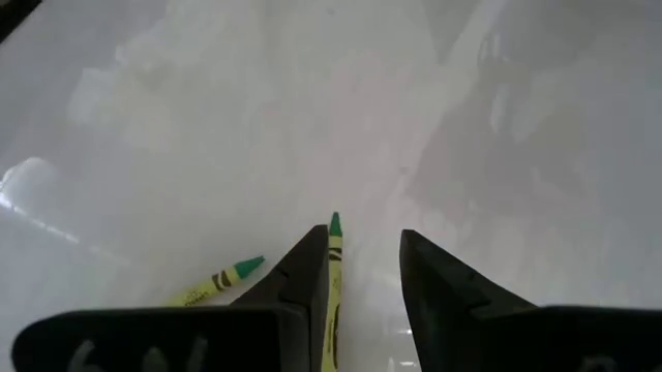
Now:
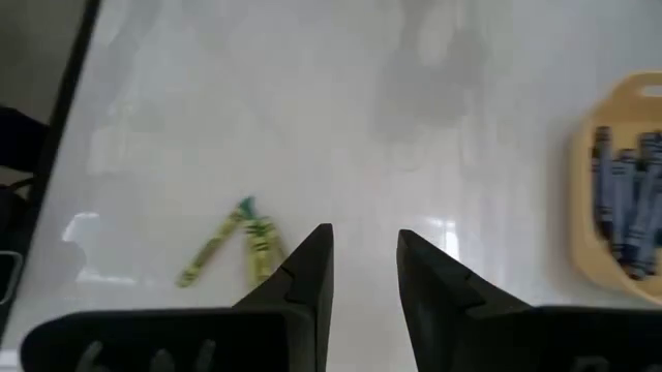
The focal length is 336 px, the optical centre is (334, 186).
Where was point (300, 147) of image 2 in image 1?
[359, 193]
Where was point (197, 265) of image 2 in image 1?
hidden
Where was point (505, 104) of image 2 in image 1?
out of view
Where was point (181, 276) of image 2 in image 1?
hidden
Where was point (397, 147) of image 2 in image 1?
[508, 248]
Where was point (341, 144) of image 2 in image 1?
[424, 211]
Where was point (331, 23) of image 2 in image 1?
[452, 34]
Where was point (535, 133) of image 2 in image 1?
out of view
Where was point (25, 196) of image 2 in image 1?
out of view
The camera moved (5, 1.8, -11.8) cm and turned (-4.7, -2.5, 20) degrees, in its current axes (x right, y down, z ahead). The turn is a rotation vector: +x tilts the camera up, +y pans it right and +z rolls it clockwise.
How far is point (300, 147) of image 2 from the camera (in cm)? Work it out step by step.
Same point in image 1: (359, 193)
Lens distortion: small
Corrected for the turn = (359, 193) rotated by (4.7, 2.5, -20) degrees = (370, 154)
Parallax in x = 370 − 300 = 70 px
Pixels from centre = 370 − 334 = 36 px
Depth = (focal length × move right − pixels from centre × move ahead) / parallax = (336 × 5 − 36 × (-11.8)) / 70 = (1680 − (-424.8)) / 70 = 2104.8 / 70 = 30.1 cm
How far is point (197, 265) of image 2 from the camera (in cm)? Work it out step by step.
Same point in image 1: hidden, so can't triangulate
Depth ≈ 27.5 cm
